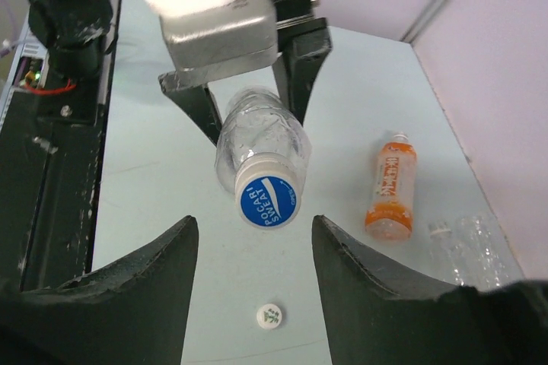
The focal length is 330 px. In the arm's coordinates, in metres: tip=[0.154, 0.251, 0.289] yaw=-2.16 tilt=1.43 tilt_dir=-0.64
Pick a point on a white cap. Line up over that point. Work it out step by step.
White cap: pixel (267, 186)
Spot straight below the gripper: (253, 222)
Offset right in the picture: about 0.001 m
Offset up in the picture: about 0.009 m
Picture right, in the arm's axes = (cos(yaw), sin(yaw)) = (cos(-2.16), sin(-2.16)) = (-0.556, -0.831)
Picture up, in the arm's axes = (-sin(yaw), cos(yaw)) = (0.831, -0.556)
Move = offset right * picture right + offset up * picture up = 0.001 * (-0.556, -0.831) + 0.009 * (0.831, -0.556) = (0.007, -0.006) m
Goal = tip + move = (0.154, 0.251) + (0.007, -0.006) = (0.161, 0.245) m
Distance to move = sqrt(0.007^2 + (-0.006)^2) = 0.009 m
Lined up before the move (within 0.02 m)? 0.009 < 0.02, so yes
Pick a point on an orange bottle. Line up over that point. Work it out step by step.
Orange bottle: pixel (388, 218)
Spot straight below the gripper: (253, 222)
Offset right in the picture: about 0.272 m
Offset up in the picture: about 0.135 m
Picture right, in the arm's axes = (cos(yaw), sin(yaw)) = (cos(-2.16), sin(-2.16)) = (-0.556, -0.831)
Picture up, in the arm's axes = (-sin(yaw), cos(yaw)) = (0.831, -0.556)
Move = offset right * picture right + offset up * picture up = 0.272 * (-0.556, -0.831) + 0.135 * (0.831, -0.556) = (-0.039, -0.301) m
Goal = tip + move = (0.154, 0.251) + (-0.039, -0.301) = (0.115, -0.050) m
Distance to move = sqrt((-0.039)^2 + (-0.301)^2) = 0.304 m
Lined up before the move (within 0.02 m)? 0.304 >= 0.02, so no
